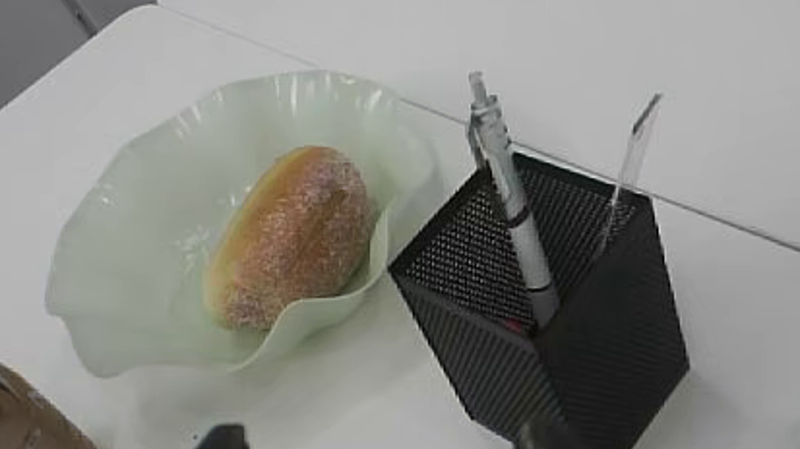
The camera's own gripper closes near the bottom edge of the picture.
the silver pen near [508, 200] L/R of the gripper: Right.
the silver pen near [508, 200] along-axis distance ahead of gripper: 25 cm.
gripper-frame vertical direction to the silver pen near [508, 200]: Down.
